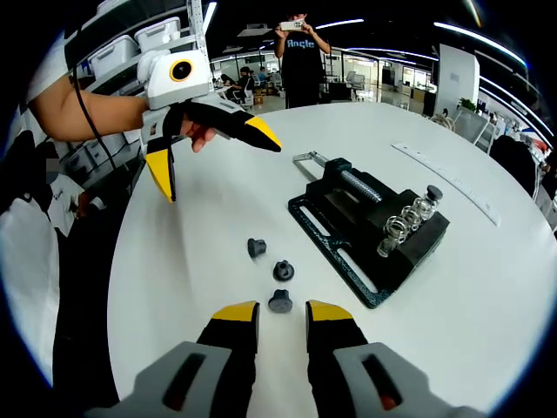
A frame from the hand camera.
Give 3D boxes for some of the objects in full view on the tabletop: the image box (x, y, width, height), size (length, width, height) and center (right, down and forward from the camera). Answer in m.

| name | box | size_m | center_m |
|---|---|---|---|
| small black rubber plug | [268, 289, 25, 25] | [0.016, 0.016, 0.015] | [0.003, 0.074, 0.130] |
| small black rubber plug | [247, 238, 19, 20] | [0.014, 0.014, 0.015] | [-0.021, 0.039, 0.172] |

